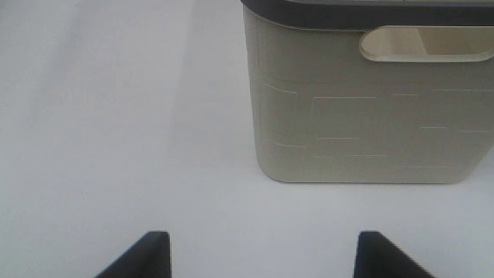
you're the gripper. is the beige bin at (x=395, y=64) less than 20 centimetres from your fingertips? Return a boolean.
true
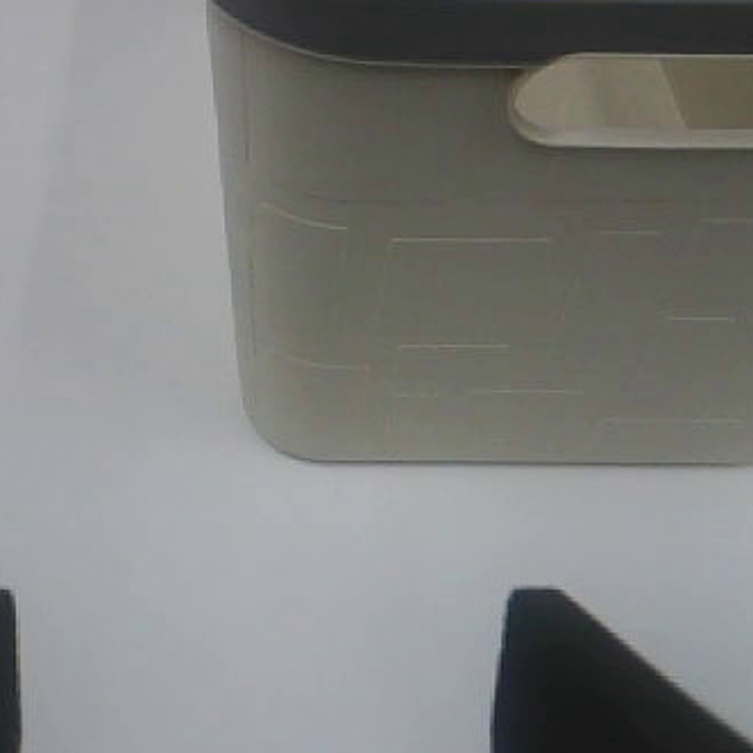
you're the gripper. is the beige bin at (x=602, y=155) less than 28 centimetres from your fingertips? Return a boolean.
true
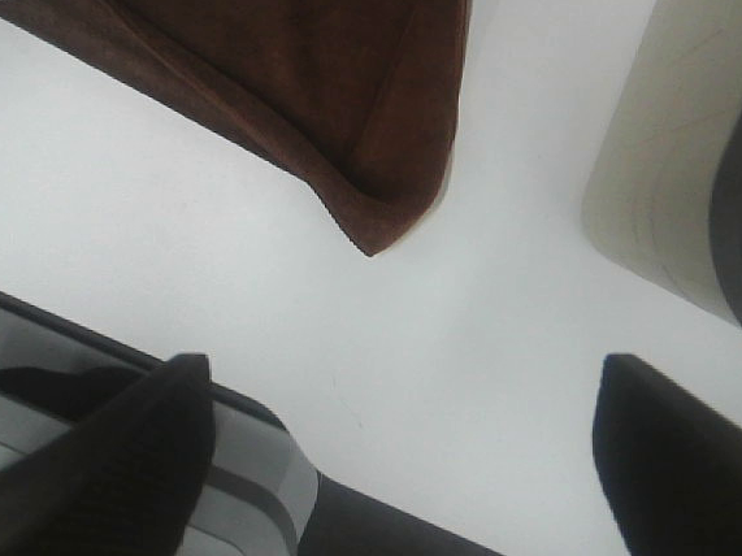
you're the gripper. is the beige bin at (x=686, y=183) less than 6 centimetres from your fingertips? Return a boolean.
false
